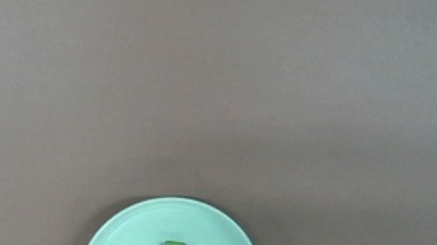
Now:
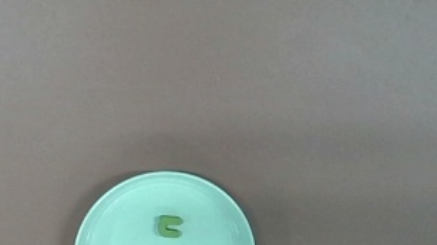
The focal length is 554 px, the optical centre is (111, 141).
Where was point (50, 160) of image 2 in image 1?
[54, 183]
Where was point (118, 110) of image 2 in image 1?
[124, 134]
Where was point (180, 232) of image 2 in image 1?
out of view
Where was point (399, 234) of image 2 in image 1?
out of view
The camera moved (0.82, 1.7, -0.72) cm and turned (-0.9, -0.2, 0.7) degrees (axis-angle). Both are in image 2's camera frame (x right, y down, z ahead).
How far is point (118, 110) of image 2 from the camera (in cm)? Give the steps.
In image 1: (124, 134)
Lens distortion: small
Corrected for the turn = (124, 134) rotated by (0.9, 0.2, -0.7) degrees = (126, 125)
Shift in y = 125 - 110 = 15 px
Pixels from centre = 125 - 141 = -16 px
Depth = (focal length * move down - pixels from centre * move ahead) / shift = (554 * 1.7 - (-16) * (-0.72)) / 15 = (941.8 - 11.52) / 15 = 930.28 / 15 = 62.0 cm
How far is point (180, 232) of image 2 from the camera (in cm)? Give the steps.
In image 1: out of view, so can't triangulate
Depth by eye ≈ 61.9 cm
